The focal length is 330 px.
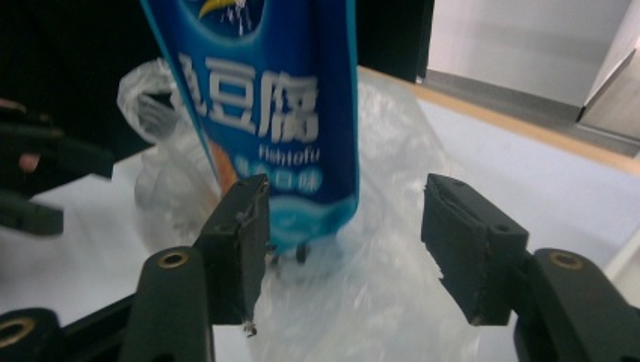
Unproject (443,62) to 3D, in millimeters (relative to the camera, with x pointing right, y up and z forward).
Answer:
(656, 627, 1734)

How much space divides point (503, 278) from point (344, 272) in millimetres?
181

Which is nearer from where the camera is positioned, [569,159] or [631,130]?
[569,159]

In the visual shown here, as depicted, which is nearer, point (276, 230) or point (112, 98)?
point (276, 230)

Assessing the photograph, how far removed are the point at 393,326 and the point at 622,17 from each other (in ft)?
5.089

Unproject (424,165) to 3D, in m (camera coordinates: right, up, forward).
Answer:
(0.075, 0.011, 0.235)

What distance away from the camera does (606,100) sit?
4.958 feet

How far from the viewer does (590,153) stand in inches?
14.11

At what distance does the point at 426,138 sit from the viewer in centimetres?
24.9

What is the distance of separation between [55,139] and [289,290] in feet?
0.675

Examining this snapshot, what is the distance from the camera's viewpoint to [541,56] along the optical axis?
1396mm

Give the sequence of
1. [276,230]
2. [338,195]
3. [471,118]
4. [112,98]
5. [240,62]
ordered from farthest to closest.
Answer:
1. [112,98]
2. [471,118]
3. [276,230]
4. [338,195]
5. [240,62]

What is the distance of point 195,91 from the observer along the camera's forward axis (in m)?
0.205

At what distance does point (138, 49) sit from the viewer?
98.8 cm

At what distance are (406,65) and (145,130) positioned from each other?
1264 millimetres

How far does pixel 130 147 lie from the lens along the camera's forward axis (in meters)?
1.105

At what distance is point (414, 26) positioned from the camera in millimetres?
1259
